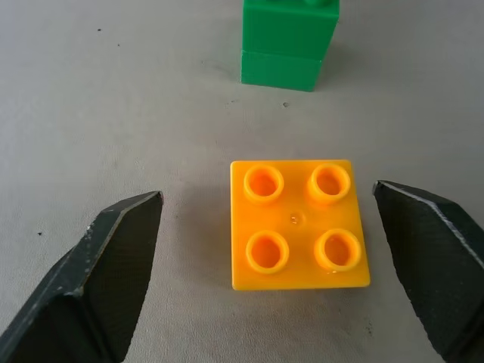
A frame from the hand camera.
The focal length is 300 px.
**Question:** What's farther from the viewpoint: the green cube at (287, 42) or the yellow cube at (299, 224)?
**Answer:** The green cube.

